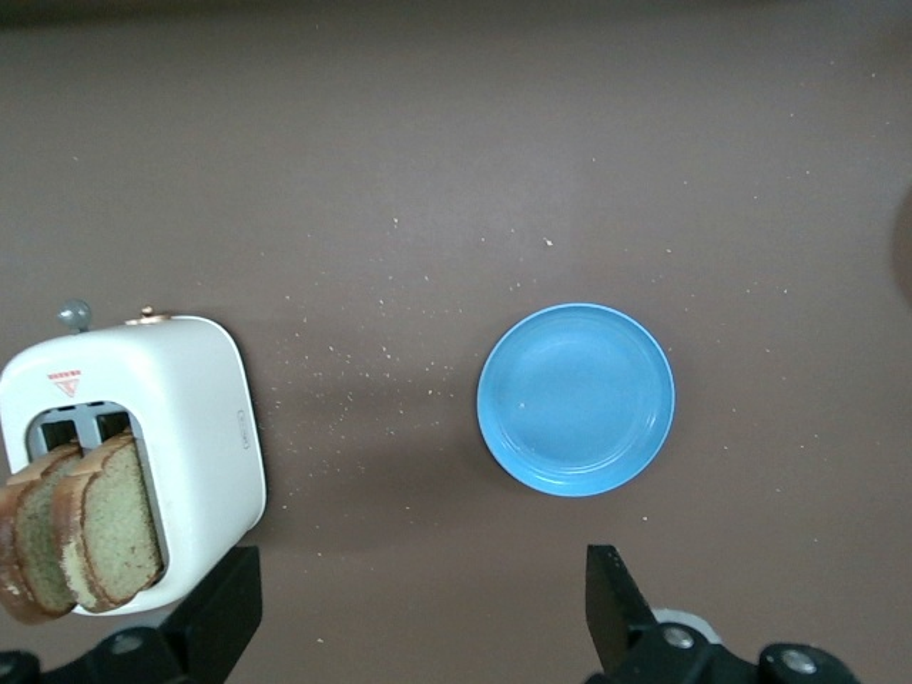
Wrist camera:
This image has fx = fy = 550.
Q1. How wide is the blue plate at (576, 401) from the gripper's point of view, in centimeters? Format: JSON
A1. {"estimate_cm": 19.9}

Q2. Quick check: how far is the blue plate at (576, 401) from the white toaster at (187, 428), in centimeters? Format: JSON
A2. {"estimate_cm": 36.0}

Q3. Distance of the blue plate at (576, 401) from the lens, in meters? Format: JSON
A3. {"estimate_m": 0.568}

